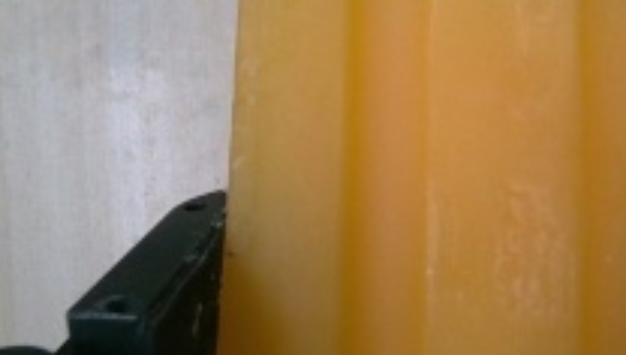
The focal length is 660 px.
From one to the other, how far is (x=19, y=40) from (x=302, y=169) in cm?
17.0

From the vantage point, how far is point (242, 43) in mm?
87

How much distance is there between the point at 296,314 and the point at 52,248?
15.0 cm

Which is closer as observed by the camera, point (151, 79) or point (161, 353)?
point (161, 353)

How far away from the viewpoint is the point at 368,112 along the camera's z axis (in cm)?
8.3

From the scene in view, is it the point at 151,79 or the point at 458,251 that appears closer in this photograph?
the point at 458,251

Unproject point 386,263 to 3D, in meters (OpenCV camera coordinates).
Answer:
(0.009, 0.011, 0.080)

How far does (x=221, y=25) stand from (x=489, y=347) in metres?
0.162

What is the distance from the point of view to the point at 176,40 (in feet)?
0.706

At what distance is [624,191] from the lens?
0.076 metres

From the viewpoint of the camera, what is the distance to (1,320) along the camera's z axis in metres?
0.210

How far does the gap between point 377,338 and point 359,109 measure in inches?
1.13

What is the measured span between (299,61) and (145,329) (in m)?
0.037

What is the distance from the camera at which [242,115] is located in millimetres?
86

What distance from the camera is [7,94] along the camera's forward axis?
22.0 centimetres

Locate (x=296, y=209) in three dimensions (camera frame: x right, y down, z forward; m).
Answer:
(-0.002, 0.004, 0.083)

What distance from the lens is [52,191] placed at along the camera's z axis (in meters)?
0.213

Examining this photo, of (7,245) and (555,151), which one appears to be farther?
(7,245)

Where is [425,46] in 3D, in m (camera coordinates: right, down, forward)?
(0.014, -0.017, 0.081)

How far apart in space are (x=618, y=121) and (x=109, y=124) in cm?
16.9

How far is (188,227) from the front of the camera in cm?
8.9
